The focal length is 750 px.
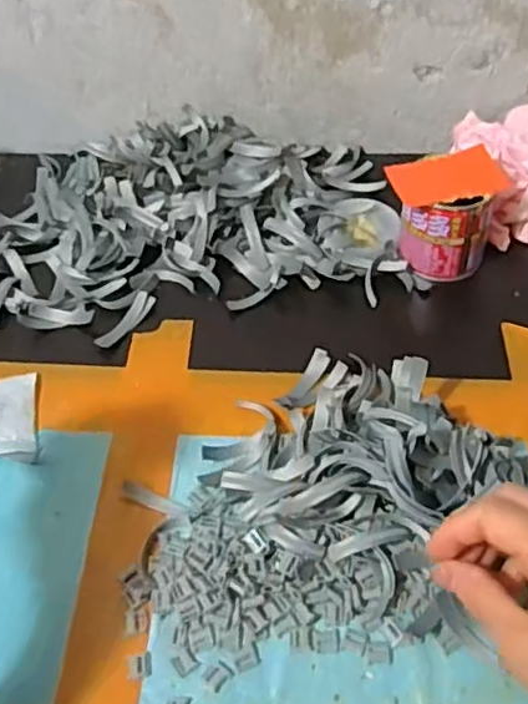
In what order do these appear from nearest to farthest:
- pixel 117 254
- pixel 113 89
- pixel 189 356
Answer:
1. pixel 189 356
2. pixel 117 254
3. pixel 113 89

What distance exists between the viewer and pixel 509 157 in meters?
0.580

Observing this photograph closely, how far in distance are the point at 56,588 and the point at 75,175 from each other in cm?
36.9

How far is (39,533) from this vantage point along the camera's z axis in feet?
1.446

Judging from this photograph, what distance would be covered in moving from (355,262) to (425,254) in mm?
53

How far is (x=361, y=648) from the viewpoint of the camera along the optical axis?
385 millimetres

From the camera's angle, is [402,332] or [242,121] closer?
[402,332]

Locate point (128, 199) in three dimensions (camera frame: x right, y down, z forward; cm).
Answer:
(-10.9, -12.4, 61.7)

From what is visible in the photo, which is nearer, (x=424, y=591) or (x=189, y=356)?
(x=424, y=591)

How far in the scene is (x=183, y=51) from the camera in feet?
2.034

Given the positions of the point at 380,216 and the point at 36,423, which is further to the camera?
the point at 380,216

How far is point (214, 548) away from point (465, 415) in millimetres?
183

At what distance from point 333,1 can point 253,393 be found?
0.318 m

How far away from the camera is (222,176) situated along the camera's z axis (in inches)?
23.99

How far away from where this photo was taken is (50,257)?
23.47 inches

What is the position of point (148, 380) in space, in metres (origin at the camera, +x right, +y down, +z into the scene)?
(-0.077, 0.020, 0.513)

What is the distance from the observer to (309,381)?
502mm

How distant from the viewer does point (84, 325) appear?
54.6 centimetres

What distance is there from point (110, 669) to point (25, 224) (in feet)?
1.223

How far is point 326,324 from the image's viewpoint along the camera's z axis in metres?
0.569

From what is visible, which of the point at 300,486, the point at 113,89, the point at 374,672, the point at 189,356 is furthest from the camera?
the point at 113,89

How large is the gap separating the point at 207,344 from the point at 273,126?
0.789ft

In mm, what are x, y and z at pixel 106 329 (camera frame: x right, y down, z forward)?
(-113, -16, 546)
